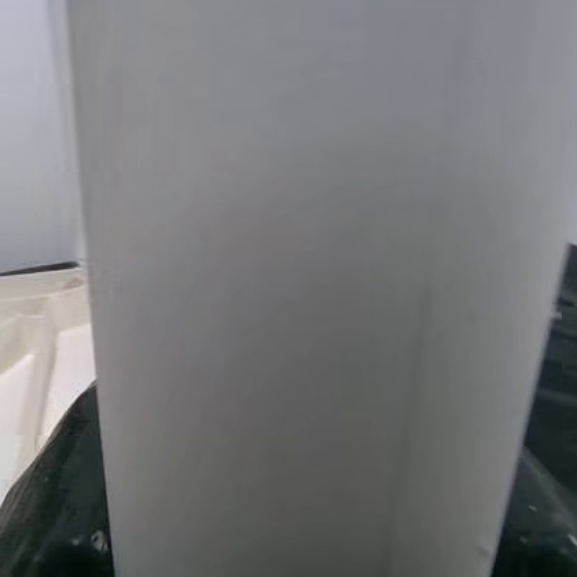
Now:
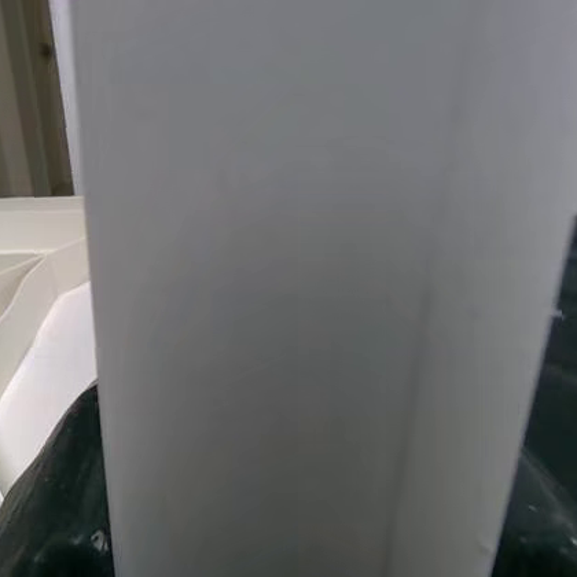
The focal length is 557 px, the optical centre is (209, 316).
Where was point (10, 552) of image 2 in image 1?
on the gripper
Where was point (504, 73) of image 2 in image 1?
out of view
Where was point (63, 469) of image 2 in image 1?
on the gripper
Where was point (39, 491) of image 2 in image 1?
on the gripper
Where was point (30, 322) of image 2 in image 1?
out of view
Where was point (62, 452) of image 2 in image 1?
on the gripper
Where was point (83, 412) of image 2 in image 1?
on the gripper
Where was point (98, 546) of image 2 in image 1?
on the gripper
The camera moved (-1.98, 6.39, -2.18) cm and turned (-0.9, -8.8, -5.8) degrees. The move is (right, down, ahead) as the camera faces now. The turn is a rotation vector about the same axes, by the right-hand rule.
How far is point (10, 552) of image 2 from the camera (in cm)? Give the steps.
Match in image 1: it moves with the camera, so can't triangulate
Estimated depth ≈ 5.7 cm
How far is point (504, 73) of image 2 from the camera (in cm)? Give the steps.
Match in image 1: out of view, so can't triangulate
Estimated depth ≈ 4.7 cm
